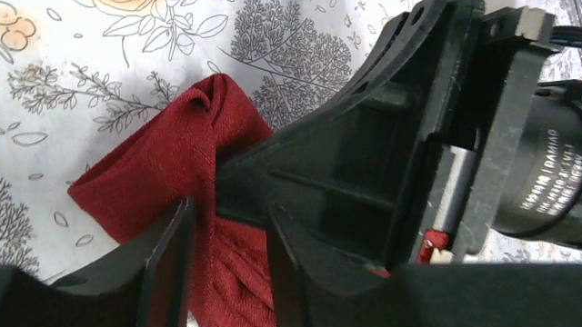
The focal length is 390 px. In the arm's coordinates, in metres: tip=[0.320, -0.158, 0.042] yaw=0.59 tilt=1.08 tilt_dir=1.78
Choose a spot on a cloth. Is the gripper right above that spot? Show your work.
Cloth: pixel (157, 170)
Where the gripper would land: (220, 204)
Error right in the image ~ -0.026 m
Error up in the image ~ 0.013 m
Image right, in the arm's axes = (cos(yaw), sin(yaw)) = (cos(0.59), sin(0.59)) = (0.831, 0.556)
Image up, in the arm's axes = (-sin(yaw), cos(yaw)) = (-0.556, 0.831)
Move = error right * image right + error up * image up = -0.026 * (0.831, 0.556) + 0.013 * (-0.556, 0.831) = (-0.029, -0.004) m
Target = tip + move = (0.320, -0.158) + (-0.029, -0.004) = (0.291, -0.162) m
Distance to move = sqrt((-0.029)**2 + (-0.004)**2) = 0.029 m
Lined up (within 0.02 m)? 0.029 >= 0.02, so no
